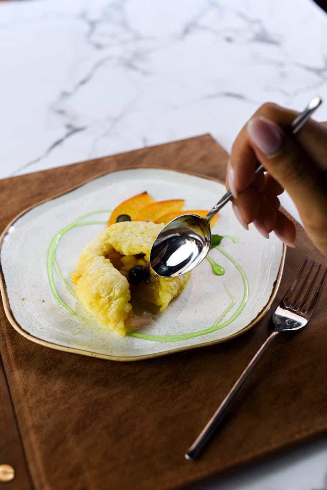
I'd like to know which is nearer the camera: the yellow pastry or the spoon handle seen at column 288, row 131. The spoon handle is closest.
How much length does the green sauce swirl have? It's 16.5 cm long.
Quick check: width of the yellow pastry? That'd be about 8.7 cm.
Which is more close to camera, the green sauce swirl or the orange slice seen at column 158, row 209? It's the green sauce swirl.
